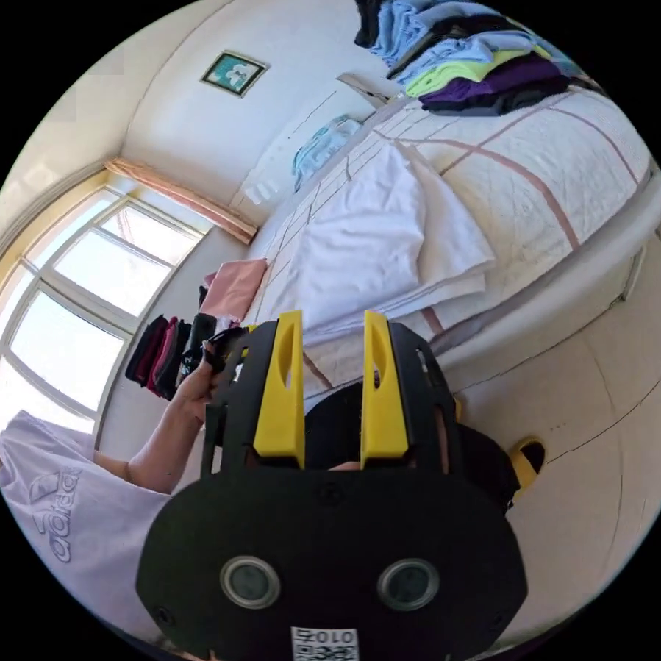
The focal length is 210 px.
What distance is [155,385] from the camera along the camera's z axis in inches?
28.39

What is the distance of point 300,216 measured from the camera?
2.392ft

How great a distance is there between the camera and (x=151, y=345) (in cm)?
72.6

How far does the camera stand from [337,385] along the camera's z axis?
303 millimetres

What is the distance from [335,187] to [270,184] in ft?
5.67

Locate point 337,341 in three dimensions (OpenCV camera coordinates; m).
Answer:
(0.008, 0.014, 0.266)

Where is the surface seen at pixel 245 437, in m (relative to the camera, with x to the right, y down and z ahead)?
(-0.029, 0.036, 0.061)

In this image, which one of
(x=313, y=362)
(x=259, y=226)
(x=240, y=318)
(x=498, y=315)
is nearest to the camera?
(x=498, y=315)

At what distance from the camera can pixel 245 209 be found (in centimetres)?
196.7

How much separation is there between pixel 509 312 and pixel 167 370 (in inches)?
43.50

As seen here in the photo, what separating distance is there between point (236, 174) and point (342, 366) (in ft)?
7.70

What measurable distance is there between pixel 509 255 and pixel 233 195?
2.48 meters

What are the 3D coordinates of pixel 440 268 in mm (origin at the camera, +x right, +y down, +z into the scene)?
(96, -56, 162)

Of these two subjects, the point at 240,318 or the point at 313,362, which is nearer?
the point at 313,362

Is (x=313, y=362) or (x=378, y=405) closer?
(x=378, y=405)

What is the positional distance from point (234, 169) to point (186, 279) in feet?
4.03

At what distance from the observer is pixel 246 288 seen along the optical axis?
25.64 inches

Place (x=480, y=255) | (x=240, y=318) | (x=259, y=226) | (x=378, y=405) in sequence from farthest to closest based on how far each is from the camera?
(x=259, y=226)
(x=240, y=318)
(x=480, y=255)
(x=378, y=405)

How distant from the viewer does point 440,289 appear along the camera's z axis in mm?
166

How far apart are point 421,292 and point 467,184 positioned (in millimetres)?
144

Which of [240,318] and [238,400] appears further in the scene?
[240,318]

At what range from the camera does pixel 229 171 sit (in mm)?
1604

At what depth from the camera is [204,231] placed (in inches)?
73.01
